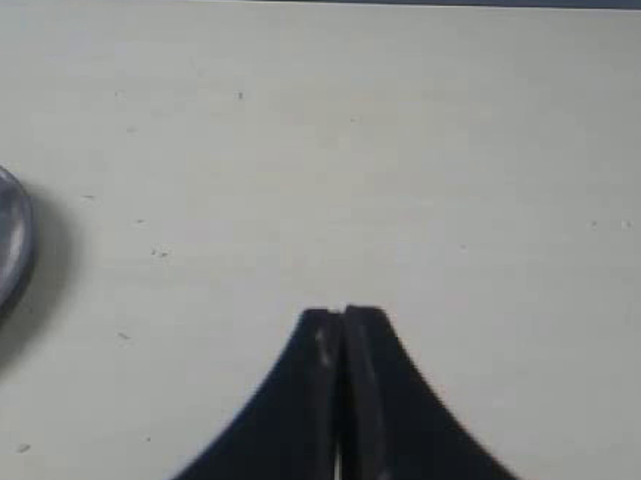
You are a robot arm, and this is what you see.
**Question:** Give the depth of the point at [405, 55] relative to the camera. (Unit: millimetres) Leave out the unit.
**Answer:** 580

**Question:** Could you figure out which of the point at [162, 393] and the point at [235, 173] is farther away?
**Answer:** point at [235, 173]

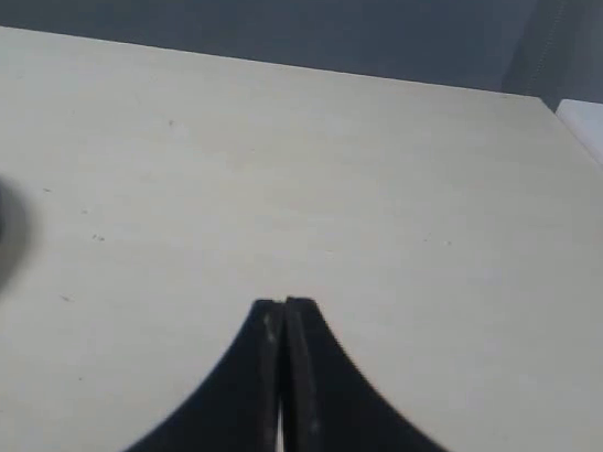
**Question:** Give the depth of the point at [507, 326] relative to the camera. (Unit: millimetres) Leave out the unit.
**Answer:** 377

